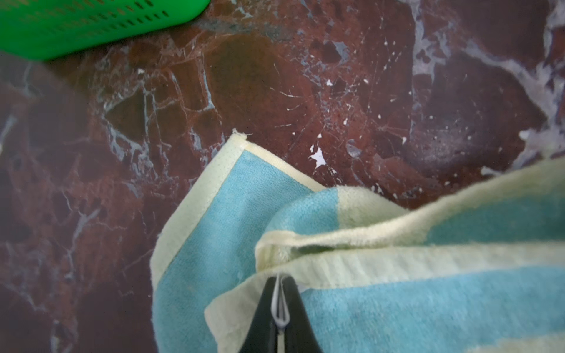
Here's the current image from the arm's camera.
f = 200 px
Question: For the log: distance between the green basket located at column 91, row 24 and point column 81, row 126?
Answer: 3.0 inches

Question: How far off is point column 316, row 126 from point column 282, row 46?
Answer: 2.6 inches

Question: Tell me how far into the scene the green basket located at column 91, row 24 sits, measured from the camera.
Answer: 5.8 inches

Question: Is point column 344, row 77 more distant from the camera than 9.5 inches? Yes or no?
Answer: no

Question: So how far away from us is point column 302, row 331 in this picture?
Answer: 2.5 inches

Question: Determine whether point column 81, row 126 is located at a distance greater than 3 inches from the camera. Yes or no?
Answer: yes

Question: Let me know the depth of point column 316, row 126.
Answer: 5.4 inches

